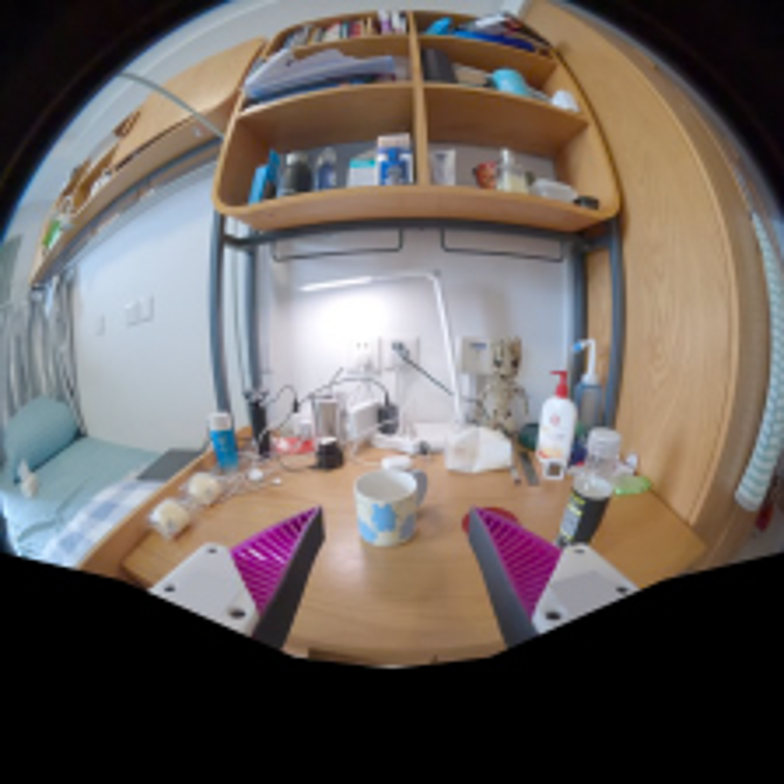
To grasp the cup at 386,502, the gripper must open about 8 centimeters.
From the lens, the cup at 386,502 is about 36 centimeters away.
